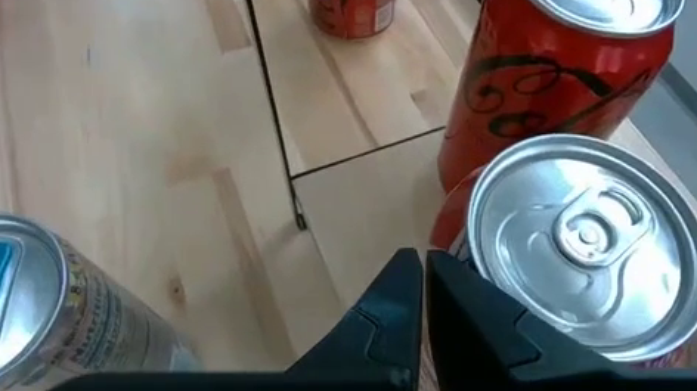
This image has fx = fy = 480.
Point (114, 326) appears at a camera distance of 6.2 in.
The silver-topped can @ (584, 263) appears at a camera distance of 3.8 in.
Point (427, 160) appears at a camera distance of 10.1 in.
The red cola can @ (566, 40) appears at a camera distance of 5.5 in.
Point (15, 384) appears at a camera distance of 5.0 in.
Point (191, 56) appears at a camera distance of 14.0 in.
